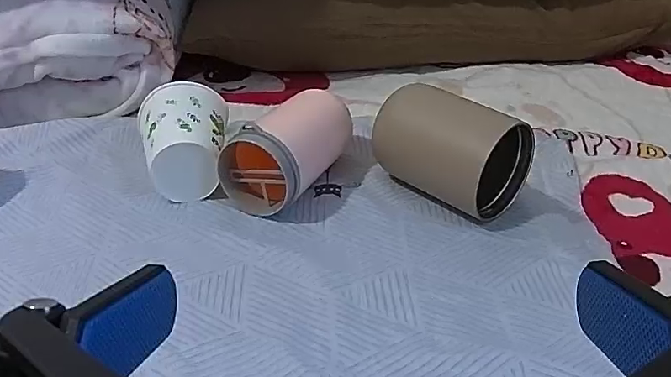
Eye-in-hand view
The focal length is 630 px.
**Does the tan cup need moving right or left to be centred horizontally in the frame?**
Left

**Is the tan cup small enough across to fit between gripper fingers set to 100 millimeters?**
Yes

